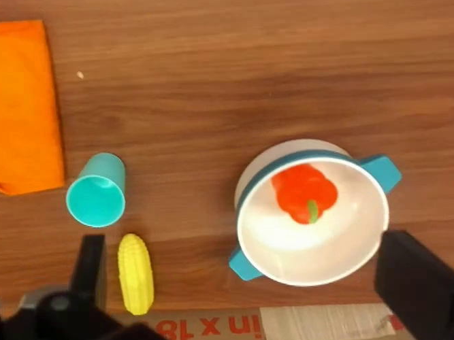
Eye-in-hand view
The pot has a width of 131 mm.
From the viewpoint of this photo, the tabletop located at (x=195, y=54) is 437 mm away.
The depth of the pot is 487 mm.
